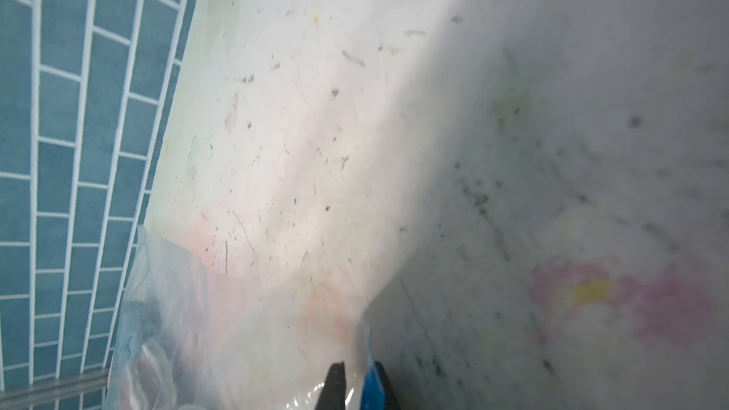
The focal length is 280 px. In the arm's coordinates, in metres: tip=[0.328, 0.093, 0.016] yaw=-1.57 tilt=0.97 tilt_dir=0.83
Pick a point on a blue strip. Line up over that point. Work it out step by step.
Blue strip: at (372, 391)
Going straight down, the gripper lands at: (369, 368)
Gap right in the image ≈ 0.016 m
Gap up in the image ≈ 0.002 m
Image right, in the arm's axes = (cos(yaw), sin(yaw)) = (cos(-1.57), sin(-1.57)) = (0.001, -1.000)
Image up, in the arm's axes = (-sin(yaw), cos(yaw)) = (1.000, 0.001)
Move = gap right × image right + gap up × image up = 0.016 × (0.001, -1.000) + 0.002 × (1.000, 0.001) = (0.002, -0.016) m
Target = tip + move = (0.328, 0.093) + (0.002, -0.016) = (0.330, 0.077) m
Length of the move = √(0.002² + (-0.016)²) = 0.016 m
Lined up already (within 0.02 m)? 0.016 < 0.02, so yes
